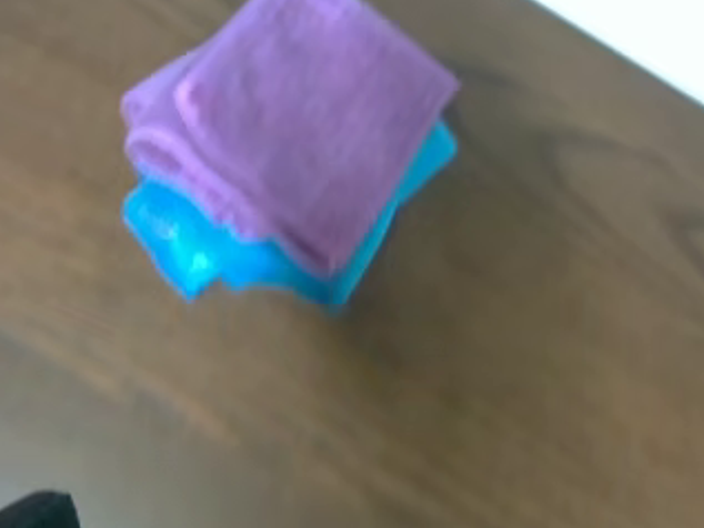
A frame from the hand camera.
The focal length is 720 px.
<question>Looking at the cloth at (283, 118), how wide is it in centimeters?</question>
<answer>Approx. 10.8 cm</answer>
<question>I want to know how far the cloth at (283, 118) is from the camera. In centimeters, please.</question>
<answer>Approx. 33.6 cm</answer>
